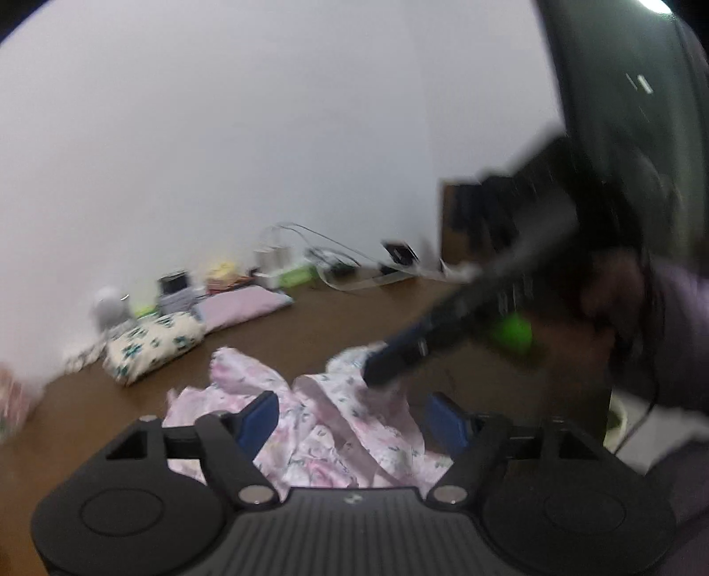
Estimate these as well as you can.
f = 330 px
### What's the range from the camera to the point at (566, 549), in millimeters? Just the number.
37

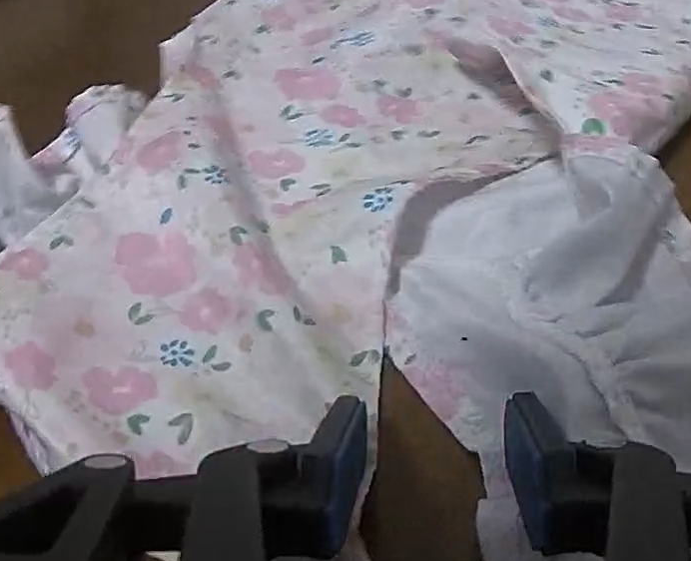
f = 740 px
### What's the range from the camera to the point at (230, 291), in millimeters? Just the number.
212

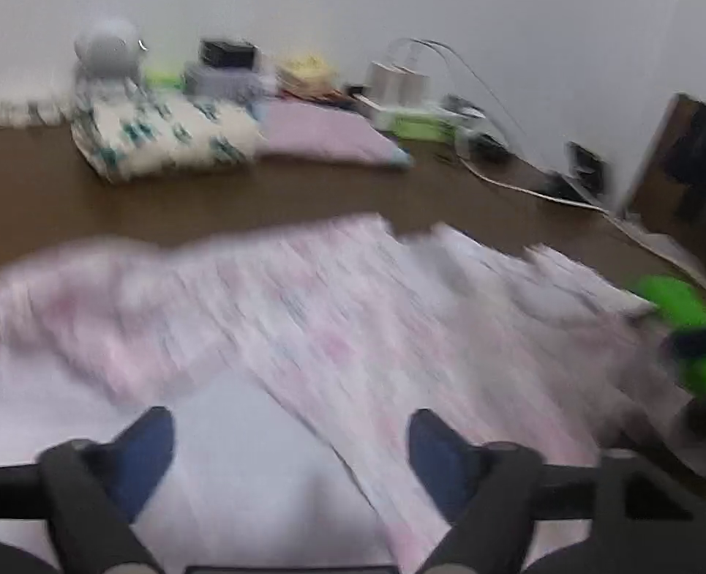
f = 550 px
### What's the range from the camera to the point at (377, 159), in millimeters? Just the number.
603

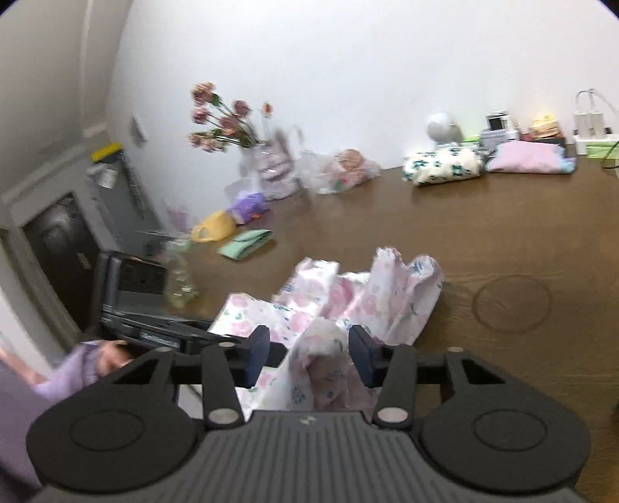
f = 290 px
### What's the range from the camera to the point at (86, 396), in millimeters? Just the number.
51

